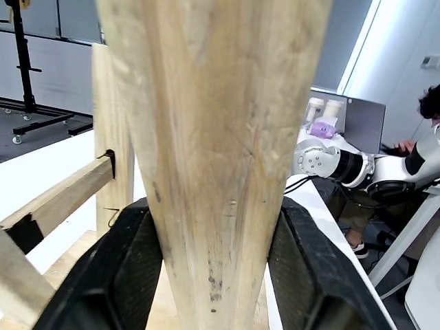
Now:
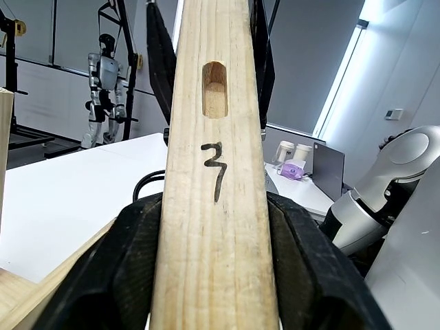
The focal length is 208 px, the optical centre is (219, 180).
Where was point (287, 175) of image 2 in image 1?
[317, 134]
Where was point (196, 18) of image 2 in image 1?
out of view
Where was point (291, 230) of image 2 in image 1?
on the gripper
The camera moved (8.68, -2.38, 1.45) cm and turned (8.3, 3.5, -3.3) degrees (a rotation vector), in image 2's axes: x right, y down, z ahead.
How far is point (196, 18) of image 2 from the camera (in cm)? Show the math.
In image 1: out of view, so can't triangulate
Depth ≈ 11.4 cm
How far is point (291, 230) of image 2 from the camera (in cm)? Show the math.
In image 1: it moves with the camera, so can't triangulate
Depth ≈ 6.4 cm
